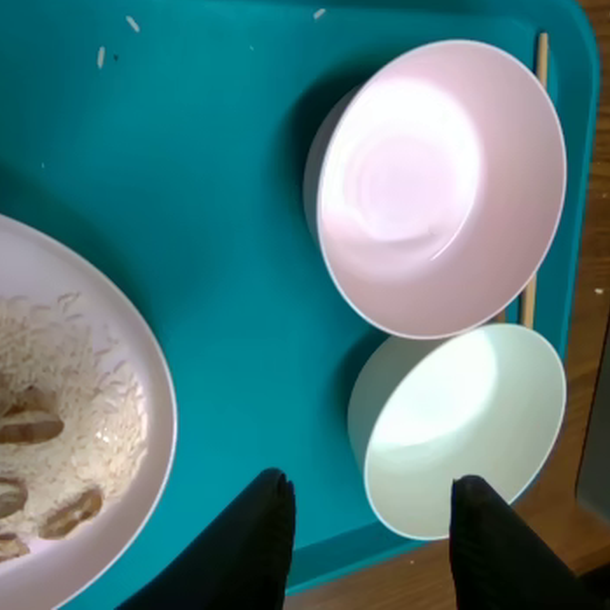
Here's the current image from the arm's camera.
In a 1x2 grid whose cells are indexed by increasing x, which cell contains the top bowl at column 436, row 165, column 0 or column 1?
column 1

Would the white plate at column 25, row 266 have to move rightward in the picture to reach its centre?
yes

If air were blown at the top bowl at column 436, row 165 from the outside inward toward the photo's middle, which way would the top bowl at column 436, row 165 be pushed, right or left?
left

